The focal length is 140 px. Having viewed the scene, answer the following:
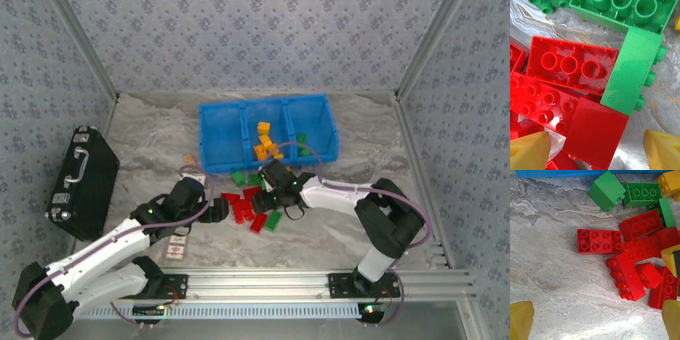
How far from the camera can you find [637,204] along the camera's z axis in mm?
228

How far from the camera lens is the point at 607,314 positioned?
0.197 meters

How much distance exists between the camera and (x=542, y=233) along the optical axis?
18.8cm

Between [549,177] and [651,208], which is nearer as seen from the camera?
[549,177]

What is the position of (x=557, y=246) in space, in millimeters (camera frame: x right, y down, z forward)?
(-51, -11, 191)

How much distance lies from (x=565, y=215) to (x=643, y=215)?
4.66 inches

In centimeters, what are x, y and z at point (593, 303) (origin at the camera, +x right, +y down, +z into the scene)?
(-0.2, 6.6, 19.4)

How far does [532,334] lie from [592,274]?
0.335ft

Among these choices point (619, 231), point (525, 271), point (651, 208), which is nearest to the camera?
point (525, 271)

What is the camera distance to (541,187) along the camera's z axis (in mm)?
197

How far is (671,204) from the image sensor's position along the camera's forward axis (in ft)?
0.879

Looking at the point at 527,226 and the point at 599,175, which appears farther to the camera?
the point at 599,175

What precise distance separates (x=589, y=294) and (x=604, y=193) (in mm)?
138

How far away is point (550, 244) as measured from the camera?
0.188 meters

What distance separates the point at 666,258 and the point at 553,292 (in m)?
0.153

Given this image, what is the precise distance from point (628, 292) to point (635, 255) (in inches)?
2.14

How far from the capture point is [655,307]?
0.666 ft

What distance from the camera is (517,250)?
17.5 cm

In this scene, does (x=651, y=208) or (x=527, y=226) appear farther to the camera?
(x=651, y=208)

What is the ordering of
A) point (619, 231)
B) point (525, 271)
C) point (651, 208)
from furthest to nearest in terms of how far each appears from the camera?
1. point (651, 208)
2. point (619, 231)
3. point (525, 271)

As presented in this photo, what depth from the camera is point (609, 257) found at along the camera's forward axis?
0.211m

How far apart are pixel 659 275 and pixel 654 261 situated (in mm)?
45

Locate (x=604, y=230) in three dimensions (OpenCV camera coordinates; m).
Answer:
(0.014, -0.033, 0.194)
